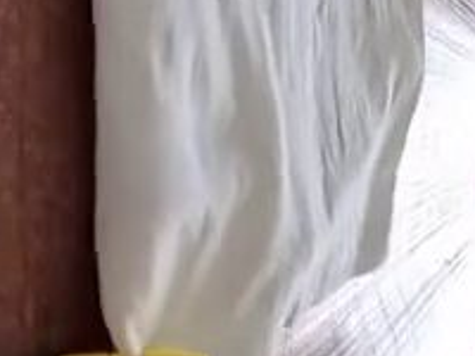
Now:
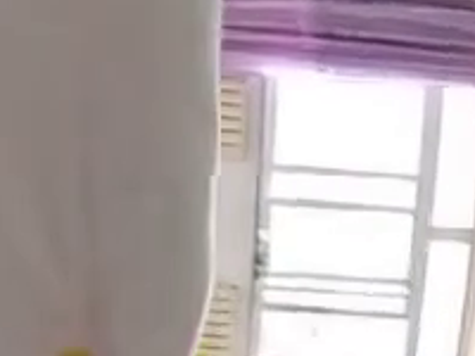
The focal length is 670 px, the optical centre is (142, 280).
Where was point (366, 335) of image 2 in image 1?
out of view
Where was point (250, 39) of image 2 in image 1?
out of view
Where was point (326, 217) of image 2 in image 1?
out of view
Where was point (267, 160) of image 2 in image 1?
out of view
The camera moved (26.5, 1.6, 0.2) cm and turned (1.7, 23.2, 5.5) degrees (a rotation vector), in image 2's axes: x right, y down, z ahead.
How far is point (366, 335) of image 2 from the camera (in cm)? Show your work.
Match in image 1: out of view, so can't triangulate
Depth by eye ≈ 450.6 cm
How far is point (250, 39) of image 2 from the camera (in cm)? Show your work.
Match in image 1: out of view, so can't triangulate
Depth by eye ≈ 401.3 cm
